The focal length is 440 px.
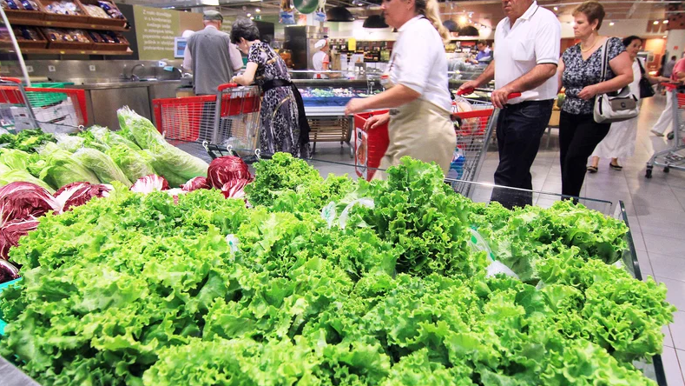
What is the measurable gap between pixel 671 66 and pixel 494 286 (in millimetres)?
17728

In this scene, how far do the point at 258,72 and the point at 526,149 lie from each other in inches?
113

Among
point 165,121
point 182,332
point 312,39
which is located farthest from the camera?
point 312,39

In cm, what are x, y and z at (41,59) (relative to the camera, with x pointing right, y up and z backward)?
(-478, 211, -697)

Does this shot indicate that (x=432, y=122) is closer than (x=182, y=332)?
No

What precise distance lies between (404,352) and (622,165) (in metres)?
6.96

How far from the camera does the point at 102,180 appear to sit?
7.65 feet

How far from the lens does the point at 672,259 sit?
3.55 metres

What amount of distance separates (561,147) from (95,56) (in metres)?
7.91

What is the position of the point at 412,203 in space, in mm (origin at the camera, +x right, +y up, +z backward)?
(209, -32, -1310)

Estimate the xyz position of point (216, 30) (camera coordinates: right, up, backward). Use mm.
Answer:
(-1671, 2148, -5835)

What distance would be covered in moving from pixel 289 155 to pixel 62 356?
128 cm

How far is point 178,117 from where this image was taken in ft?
13.1

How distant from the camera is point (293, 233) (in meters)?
1.29

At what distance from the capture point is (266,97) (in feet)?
15.8

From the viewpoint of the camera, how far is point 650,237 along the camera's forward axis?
13.1 ft

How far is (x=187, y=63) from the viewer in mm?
6345

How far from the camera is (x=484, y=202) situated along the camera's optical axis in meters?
2.02

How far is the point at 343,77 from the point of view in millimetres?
7914

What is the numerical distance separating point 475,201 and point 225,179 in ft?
4.16

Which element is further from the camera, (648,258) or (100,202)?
(648,258)

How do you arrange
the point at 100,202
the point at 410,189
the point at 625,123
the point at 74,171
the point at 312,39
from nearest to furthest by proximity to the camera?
1. the point at 410,189
2. the point at 100,202
3. the point at 74,171
4. the point at 625,123
5. the point at 312,39

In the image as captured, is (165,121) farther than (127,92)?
No
